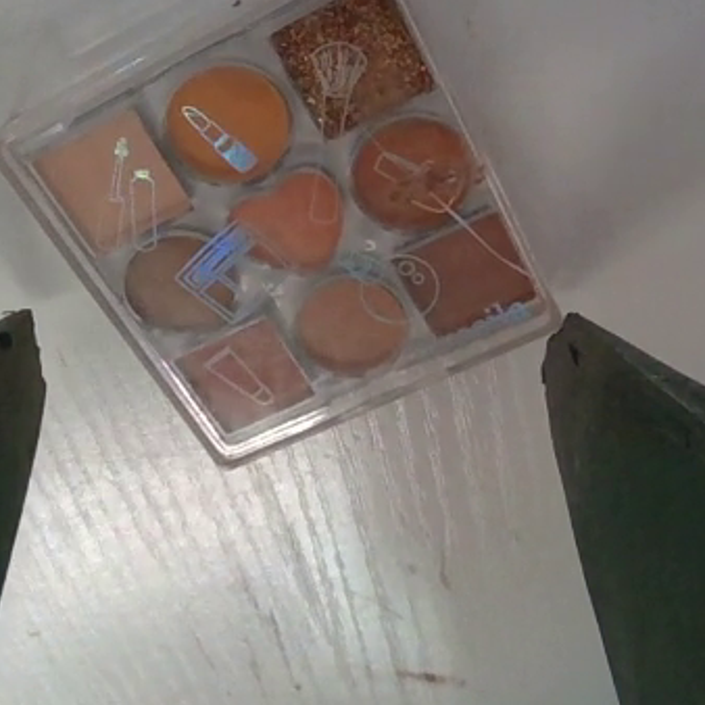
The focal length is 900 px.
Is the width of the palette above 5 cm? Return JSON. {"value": true}
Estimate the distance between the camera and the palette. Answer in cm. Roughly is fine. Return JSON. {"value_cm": 14}
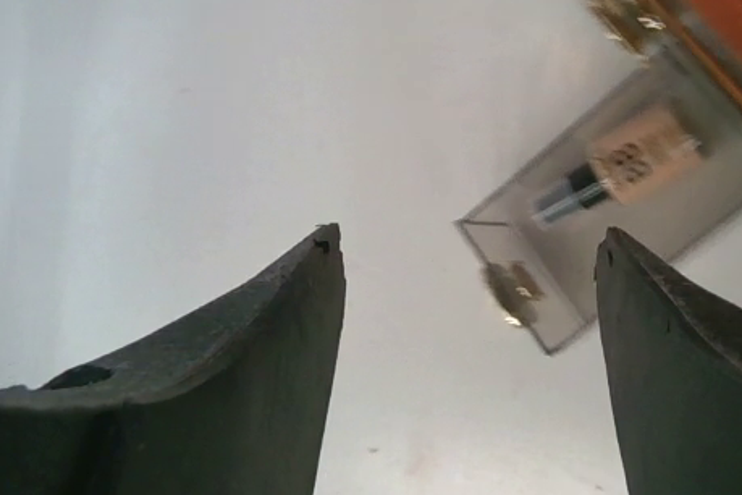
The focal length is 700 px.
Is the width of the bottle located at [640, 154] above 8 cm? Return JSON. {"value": false}
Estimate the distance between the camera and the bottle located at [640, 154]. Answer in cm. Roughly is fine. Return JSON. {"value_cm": 34}
